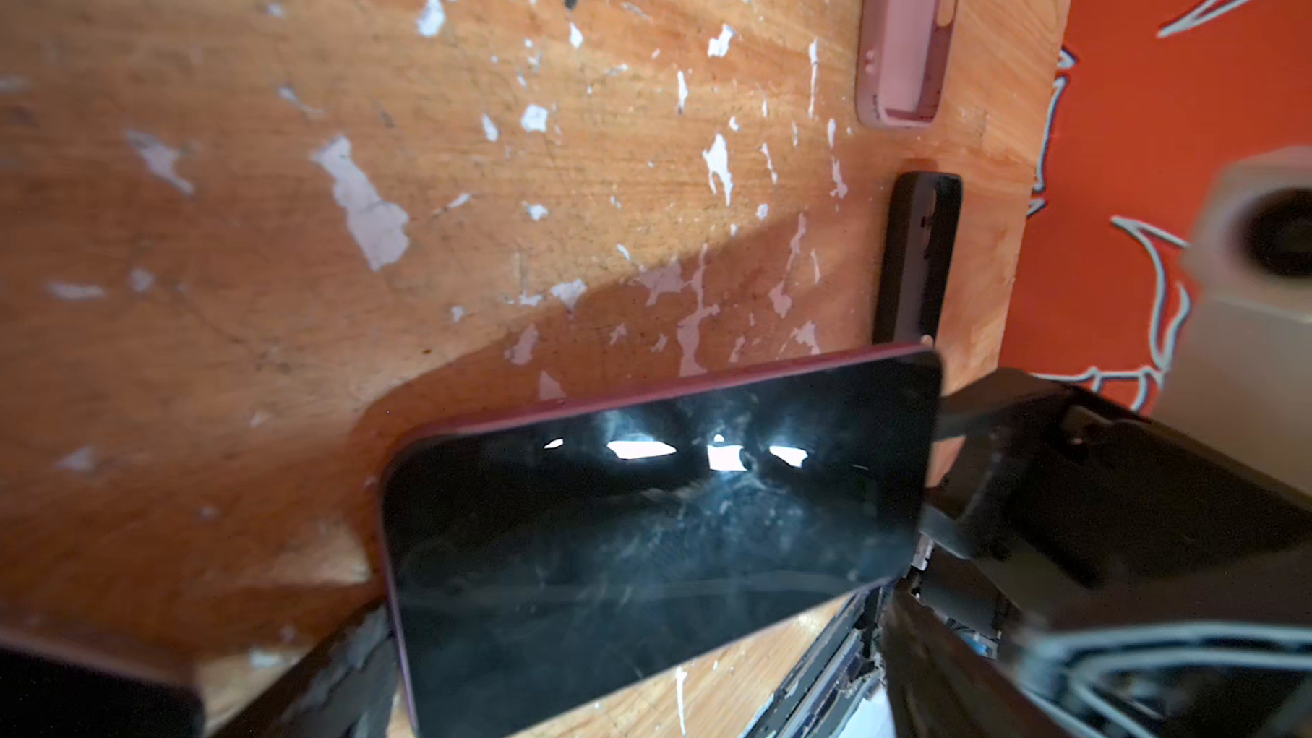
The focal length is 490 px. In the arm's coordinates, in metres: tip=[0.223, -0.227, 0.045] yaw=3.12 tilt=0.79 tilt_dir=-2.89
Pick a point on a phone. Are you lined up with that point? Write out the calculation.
Phone: pixel (659, 551)
Where the gripper would land if it went straight down: (572, 582)
Error right in the picture: about 0.020 m
Error up in the picture: about 0.000 m
Picture right, in the arm's axes = (cos(yaw), sin(yaw)) = (cos(3.12), sin(3.12)) = (-1.000, 0.022)
Picture up, in the arm's axes = (-sin(yaw), cos(yaw)) = (-0.022, -1.000)
Move = error right * picture right + error up * picture up = 0.020 * (-1.000, 0.022) + 0.000 * (-0.022, -1.000) = (-0.020, 0.000) m
New position = tip + move = (0.223, -0.227) + (-0.020, 0.000) = (0.203, -0.227) m
Length of the move = sqrt((-0.020)^2 + 0.000^2) = 0.02000 m
Lined up (within 0.02 m)? 0.02000 >= 0.02, so no
